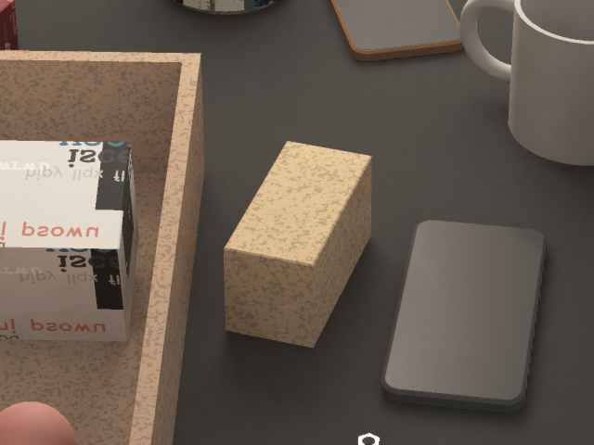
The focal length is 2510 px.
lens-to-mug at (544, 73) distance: 1.4 meters
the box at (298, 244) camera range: 1.2 meters
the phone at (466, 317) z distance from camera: 1.3 meters
